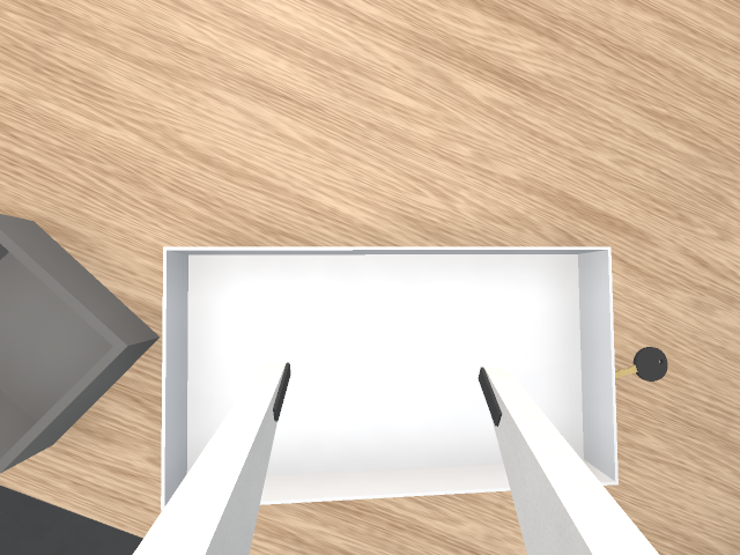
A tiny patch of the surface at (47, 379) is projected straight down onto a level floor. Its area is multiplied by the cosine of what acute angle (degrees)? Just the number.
0
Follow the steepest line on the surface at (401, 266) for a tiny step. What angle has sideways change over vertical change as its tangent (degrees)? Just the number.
90
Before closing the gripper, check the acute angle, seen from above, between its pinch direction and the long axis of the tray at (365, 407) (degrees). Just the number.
2
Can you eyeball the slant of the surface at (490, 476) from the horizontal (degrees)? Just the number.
90
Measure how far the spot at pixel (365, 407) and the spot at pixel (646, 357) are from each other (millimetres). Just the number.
237
